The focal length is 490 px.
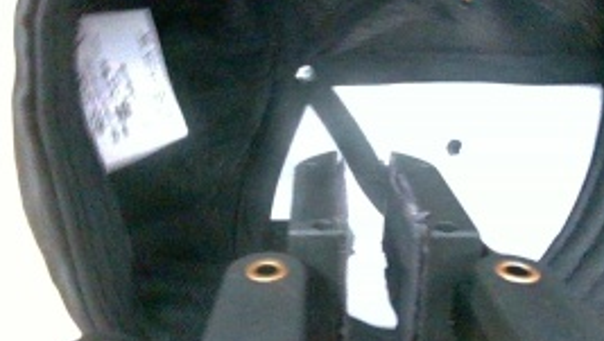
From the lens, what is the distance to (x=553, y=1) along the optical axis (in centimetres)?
20.6

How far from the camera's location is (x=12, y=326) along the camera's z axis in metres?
0.22

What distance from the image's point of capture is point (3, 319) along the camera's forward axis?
0.22 meters

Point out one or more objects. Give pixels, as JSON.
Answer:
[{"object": "black cap", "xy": [175, 107]}]

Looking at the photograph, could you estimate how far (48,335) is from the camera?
0.22m
